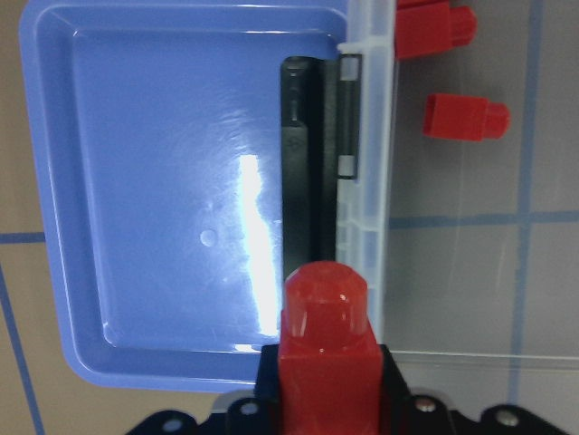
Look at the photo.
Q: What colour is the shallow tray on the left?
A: Blue
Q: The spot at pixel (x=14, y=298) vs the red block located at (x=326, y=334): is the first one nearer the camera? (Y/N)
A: N
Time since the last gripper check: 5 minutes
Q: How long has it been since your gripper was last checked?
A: My gripper was last checked 5 minutes ago.
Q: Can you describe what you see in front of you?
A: I'm looking down at a shallow, rounded-corner tray next to a clear container, both resting on a tan surface with dark lines. A red block is close to me at my gripper, and more red blocks lie in the clear container. A long black object lies along the side of the tray, beside the container's edge.
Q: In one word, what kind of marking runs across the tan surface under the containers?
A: Lines
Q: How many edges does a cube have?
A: A cube has twelve edges.
